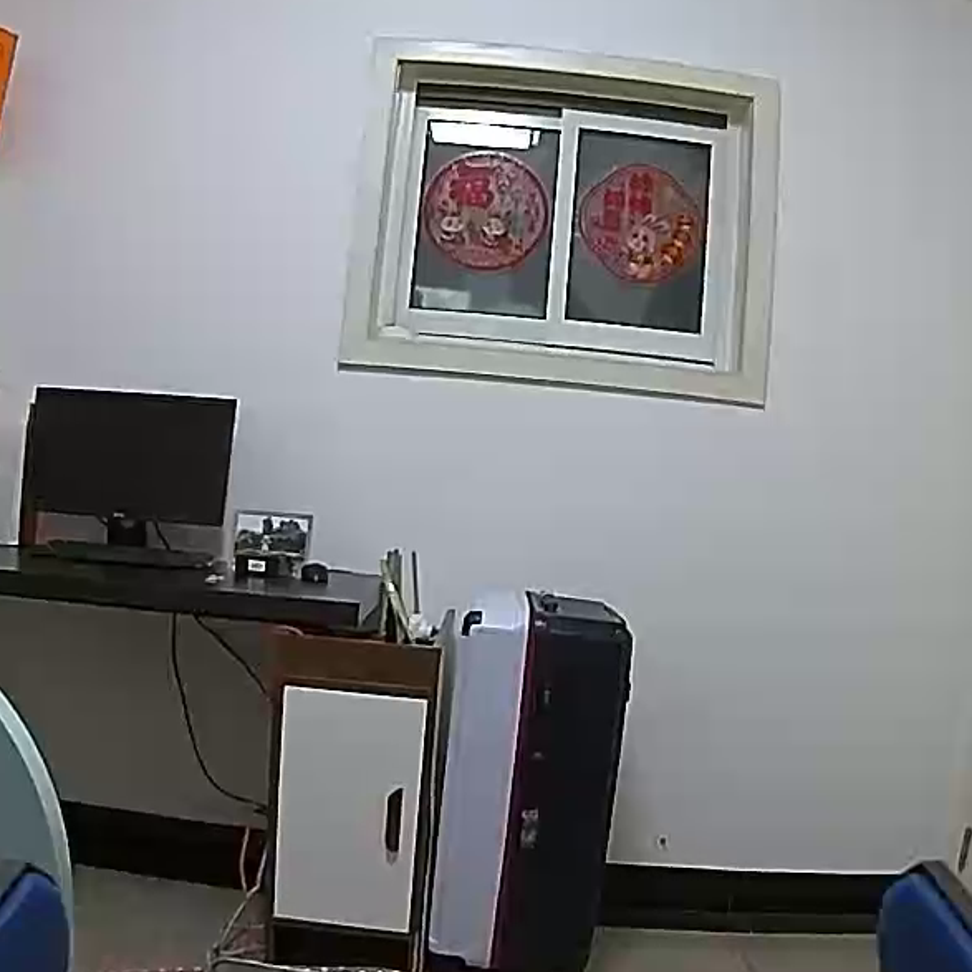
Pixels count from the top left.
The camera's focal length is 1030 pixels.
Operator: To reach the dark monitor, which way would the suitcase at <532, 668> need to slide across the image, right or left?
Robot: left
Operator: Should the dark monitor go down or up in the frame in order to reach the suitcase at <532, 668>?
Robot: down
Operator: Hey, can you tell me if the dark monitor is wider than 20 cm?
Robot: yes
